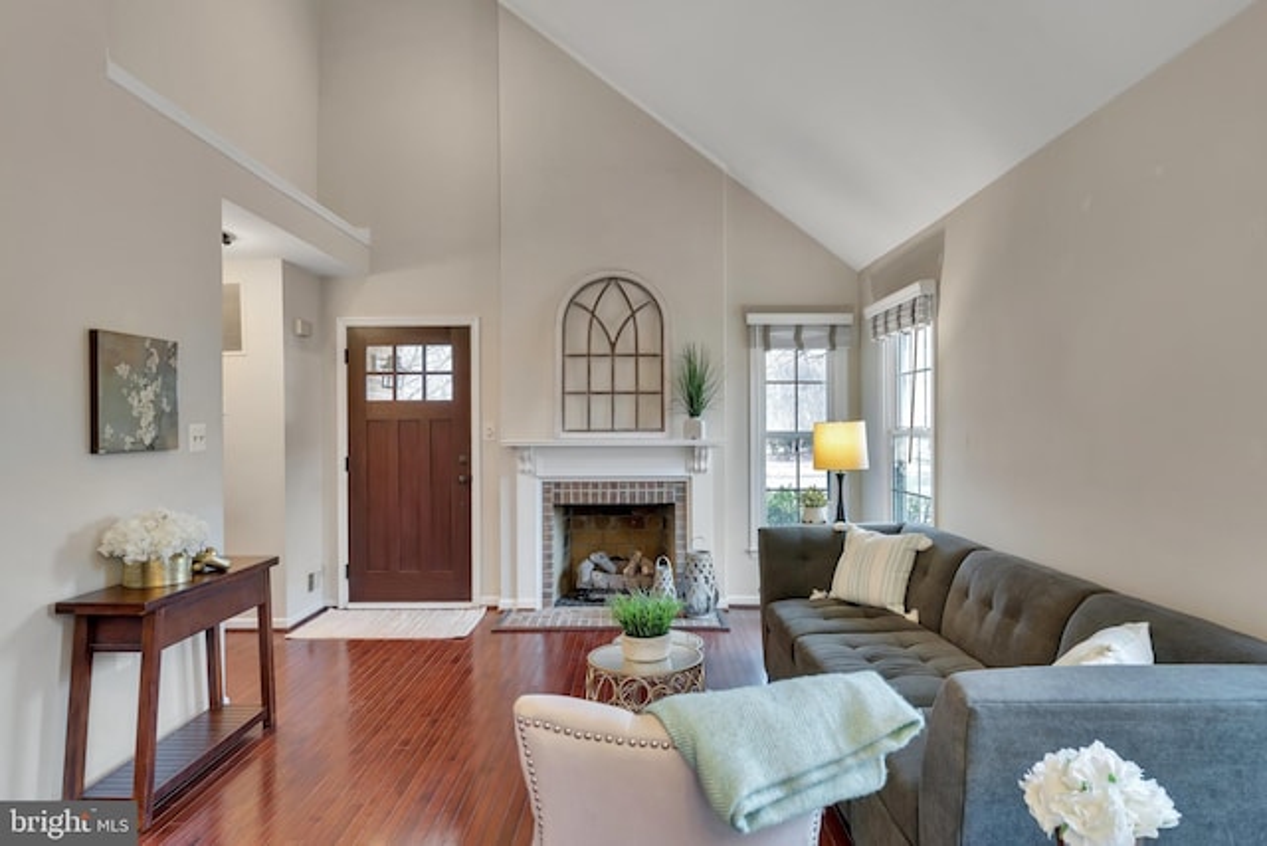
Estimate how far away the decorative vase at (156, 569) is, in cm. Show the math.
Opposite edges: (120, 577), (192, 568)
True span ≈ 27.0 cm
Span in the image = √((192 - 120)² + (577 - 568)²) = 73 px
Focal length ≈ 740 px
Distance = focal length × true span / span in the image = 740 × 27.0 / 73 = 273.7 cm
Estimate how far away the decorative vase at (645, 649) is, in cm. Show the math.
Opposite edges: (621, 649), (671, 646)
True span ≈ 17.4 cm
Span in the image = √((671 - 621)² + (649 - 646)²) = 50 px
Distance = focal length × true span / span in the image = 740 × 17.4 / 50 = 257.5 cm
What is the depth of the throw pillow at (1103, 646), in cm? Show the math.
Opposite edges: (1053, 662), (1154, 661)
True span ≈ 25.4 cm
Span in the image = √((1154 - 1053)² + (662 - 661)²) = 101 px
Distance = focal length × true span / span in the image = 740 × 25.4 / 101 = 186.1 cm
